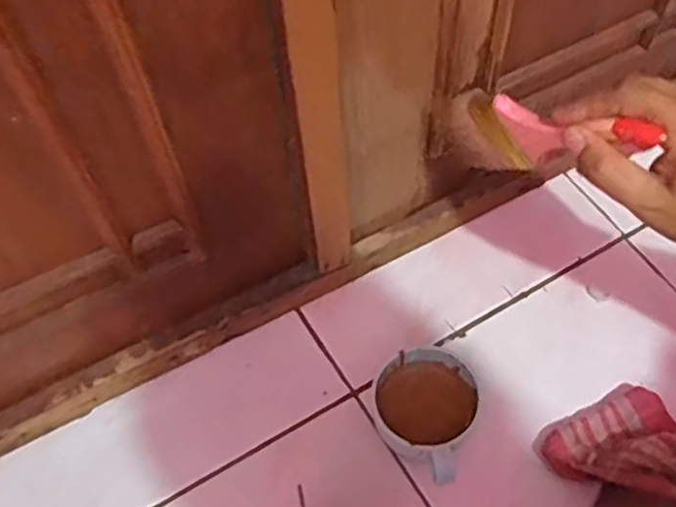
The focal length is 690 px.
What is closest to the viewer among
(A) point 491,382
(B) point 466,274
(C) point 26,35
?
(C) point 26,35

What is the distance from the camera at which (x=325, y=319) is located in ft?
1.926

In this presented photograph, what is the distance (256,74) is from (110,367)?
0.258 m

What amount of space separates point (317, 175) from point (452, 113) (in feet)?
0.339

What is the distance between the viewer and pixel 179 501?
504mm

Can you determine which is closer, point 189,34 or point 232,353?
point 189,34

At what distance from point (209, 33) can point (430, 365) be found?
0.883 ft

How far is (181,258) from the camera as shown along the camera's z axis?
0.490 metres

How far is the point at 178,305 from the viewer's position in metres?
0.526

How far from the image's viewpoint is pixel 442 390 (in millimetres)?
493

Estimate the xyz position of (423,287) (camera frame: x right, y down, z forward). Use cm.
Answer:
(7.6, 3.1, 60.2)

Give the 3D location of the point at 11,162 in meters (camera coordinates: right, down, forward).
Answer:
(-0.165, -0.045, 0.377)

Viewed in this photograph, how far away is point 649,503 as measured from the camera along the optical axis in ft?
1.446

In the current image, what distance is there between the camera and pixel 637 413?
0.509m

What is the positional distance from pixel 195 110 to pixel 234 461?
0.262 meters

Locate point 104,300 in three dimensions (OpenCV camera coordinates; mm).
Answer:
(-158, 33, 488)

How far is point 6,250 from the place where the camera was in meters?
0.421

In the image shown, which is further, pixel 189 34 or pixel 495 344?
pixel 495 344

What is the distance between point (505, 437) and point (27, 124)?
38.7 centimetres

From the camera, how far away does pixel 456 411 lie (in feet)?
1.590

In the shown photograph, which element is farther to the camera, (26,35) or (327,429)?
(327,429)

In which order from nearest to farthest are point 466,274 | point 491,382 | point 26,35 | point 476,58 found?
point 26,35 → point 476,58 → point 491,382 → point 466,274

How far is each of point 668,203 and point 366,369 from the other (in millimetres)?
286
